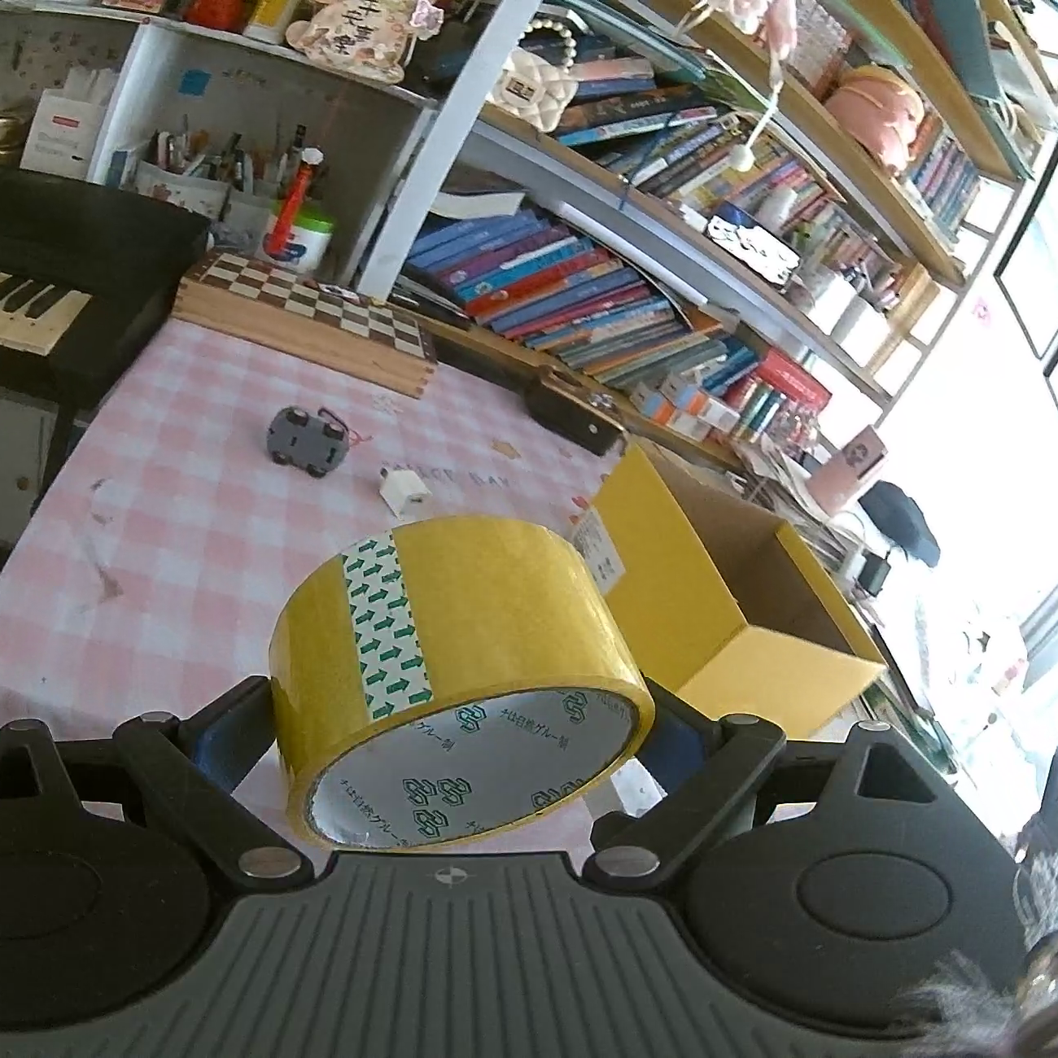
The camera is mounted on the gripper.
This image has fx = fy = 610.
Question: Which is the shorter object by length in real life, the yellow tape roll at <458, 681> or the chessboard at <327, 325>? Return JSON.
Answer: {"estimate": "yellow tape roll"}

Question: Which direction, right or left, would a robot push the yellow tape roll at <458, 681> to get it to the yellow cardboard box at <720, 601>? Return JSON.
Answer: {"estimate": "right"}

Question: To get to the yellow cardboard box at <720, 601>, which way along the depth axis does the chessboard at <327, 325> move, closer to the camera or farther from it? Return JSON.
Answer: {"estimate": "closer"}

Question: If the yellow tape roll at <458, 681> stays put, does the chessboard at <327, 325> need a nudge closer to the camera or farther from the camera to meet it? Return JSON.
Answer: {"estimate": "closer"}

